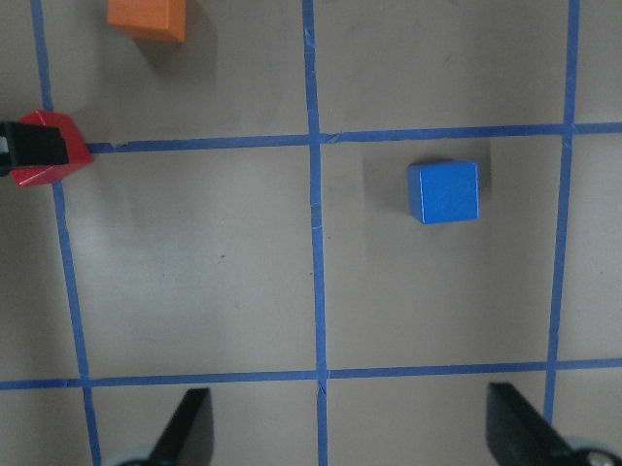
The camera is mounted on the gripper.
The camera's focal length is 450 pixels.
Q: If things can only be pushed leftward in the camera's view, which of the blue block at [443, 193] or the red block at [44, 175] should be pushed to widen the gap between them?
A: the red block
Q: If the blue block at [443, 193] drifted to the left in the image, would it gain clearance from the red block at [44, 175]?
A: no
